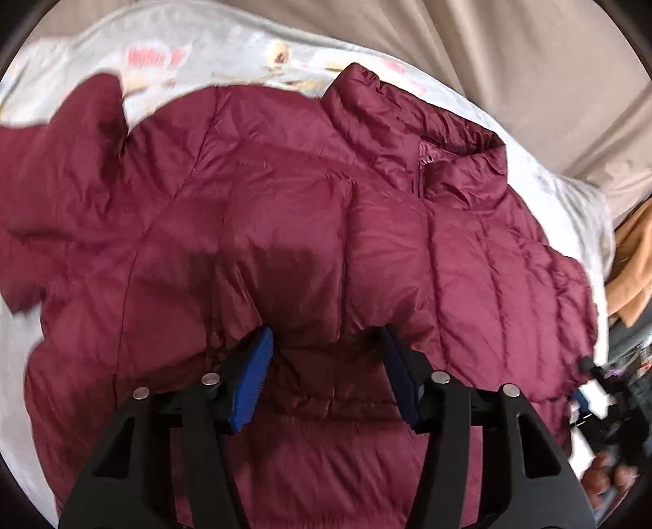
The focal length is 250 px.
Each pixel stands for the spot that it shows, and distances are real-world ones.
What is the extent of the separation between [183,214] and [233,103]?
106 mm

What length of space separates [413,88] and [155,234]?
0.34 meters

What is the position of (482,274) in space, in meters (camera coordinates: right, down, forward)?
(0.118, 0.007, 0.161)

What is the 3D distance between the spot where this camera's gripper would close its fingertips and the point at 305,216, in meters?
0.07

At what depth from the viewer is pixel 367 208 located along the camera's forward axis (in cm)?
16.0

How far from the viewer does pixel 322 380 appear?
115 mm

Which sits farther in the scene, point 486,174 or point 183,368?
point 486,174

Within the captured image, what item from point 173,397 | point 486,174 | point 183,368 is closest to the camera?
point 173,397

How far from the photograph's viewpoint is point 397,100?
196 mm

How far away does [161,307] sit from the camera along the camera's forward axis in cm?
11.0

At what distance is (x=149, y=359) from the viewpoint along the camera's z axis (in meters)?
0.10

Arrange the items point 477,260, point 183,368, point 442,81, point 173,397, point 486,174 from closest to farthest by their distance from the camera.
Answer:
point 173,397 → point 183,368 → point 477,260 → point 486,174 → point 442,81

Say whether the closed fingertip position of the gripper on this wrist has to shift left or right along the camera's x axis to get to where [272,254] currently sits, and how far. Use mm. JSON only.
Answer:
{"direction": "left", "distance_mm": 28}

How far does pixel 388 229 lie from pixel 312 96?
0.17m

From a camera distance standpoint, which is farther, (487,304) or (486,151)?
(486,151)

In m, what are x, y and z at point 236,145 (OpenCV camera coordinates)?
(-0.064, -0.087, 0.160)

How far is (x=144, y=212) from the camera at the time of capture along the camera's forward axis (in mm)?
126

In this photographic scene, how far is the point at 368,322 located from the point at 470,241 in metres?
0.11

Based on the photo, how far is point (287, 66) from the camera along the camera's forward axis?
0.25 meters

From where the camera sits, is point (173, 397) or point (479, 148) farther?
point (479, 148)

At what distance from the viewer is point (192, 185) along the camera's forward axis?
14.1 centimetres

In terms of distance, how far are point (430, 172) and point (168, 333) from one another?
8.91 inches

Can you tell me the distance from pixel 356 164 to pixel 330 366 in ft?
0.47

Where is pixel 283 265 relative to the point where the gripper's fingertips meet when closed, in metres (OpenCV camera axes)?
(-0.022, -0.034, 0.002)

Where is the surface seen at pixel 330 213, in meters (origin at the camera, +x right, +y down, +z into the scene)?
(0.004, -0.032, 0.152)

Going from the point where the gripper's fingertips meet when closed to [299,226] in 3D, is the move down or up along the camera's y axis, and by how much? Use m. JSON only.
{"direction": "up", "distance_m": 0.057}

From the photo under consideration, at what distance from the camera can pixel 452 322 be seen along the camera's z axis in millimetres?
136
